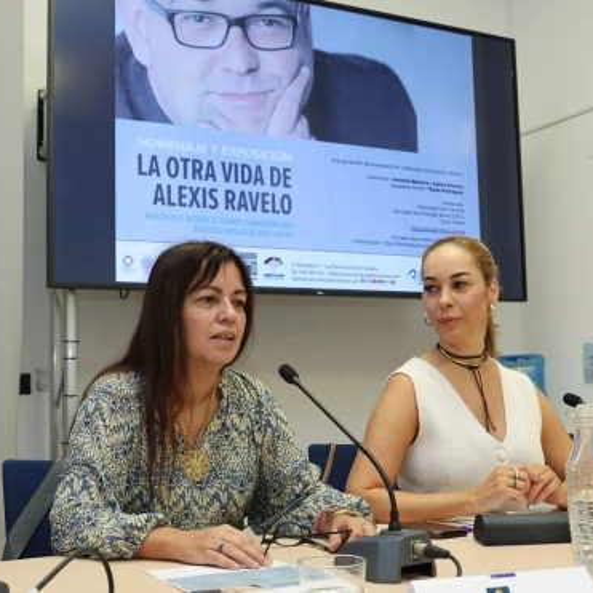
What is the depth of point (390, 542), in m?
1.35
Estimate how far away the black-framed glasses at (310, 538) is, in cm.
177.2
